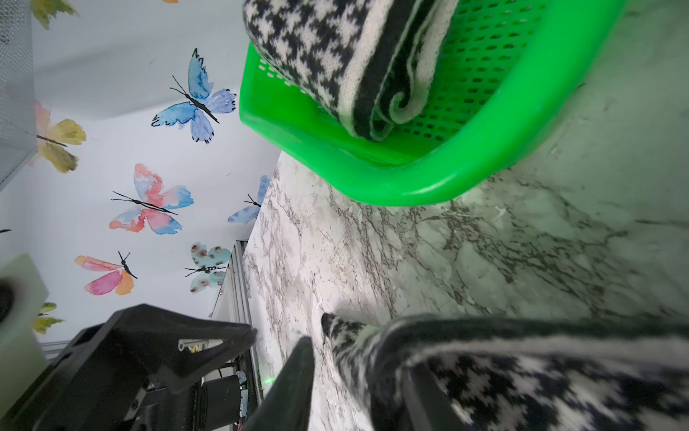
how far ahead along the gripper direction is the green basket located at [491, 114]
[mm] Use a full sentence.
In the gripper's forward direction, the gap from the tips to the green basket located at [491, 114] measures 11mm.
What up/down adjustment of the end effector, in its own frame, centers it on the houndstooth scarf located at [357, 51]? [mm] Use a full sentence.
The TCP, moving up or down in the tool frame to center on the houndstooth scarf located at [357, 51], needs to go 105mm up.
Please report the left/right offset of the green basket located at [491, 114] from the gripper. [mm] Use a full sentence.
The left-right offset of the green basket located at [491, 114] with respect to the end effector is 41mm right.
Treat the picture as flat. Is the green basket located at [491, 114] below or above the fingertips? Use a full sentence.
The green basket located at [491, 114] appears above the fingertips in the picture.
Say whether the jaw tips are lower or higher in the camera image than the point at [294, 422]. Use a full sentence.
The jaw tips are higher in the camera image.
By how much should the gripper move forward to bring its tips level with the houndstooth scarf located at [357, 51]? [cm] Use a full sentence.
Along where the gripper points, the separation between its tips and the houndstooth scarf located at [357, 51] is 11cm.
